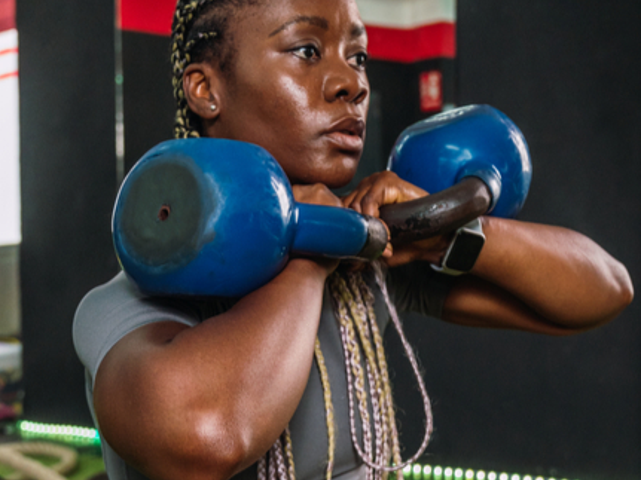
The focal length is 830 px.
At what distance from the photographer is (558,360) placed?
8.27 ft

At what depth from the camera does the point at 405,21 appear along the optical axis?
2623 millimetres

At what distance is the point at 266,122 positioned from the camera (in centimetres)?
101

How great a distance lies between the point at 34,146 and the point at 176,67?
3.06 meters

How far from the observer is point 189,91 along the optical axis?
3.53ft

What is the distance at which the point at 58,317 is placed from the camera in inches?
153

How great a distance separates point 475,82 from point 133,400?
2095 millimetres

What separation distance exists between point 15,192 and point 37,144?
3.25 ft

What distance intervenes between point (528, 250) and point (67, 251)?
3096 mm

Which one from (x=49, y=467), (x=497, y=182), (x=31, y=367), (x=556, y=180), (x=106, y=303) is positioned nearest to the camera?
(x=106, y=303)

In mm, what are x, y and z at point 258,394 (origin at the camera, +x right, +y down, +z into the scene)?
(-56, 140, 749)

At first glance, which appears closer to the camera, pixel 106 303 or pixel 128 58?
pixel 106 303

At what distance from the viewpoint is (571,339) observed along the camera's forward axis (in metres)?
2.48

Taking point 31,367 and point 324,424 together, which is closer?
point 324,424

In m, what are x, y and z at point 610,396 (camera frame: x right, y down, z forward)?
(0.87, 0.47, 2.44)

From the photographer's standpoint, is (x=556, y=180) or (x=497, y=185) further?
(x=556, y=180)

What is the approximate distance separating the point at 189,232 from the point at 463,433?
2.10 meters

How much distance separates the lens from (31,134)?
157 inches

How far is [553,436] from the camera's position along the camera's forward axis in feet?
8.30

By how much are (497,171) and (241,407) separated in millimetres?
534

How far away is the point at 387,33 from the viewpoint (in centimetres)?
260

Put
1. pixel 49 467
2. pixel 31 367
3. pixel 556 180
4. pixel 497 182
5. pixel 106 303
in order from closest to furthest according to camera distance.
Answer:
pixel 106 303
pixel 497 182
pixel 556 180
pixel 49 467
pixel 31 367

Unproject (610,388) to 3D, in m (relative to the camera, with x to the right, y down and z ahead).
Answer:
(0.87, 0.45, 2.45)
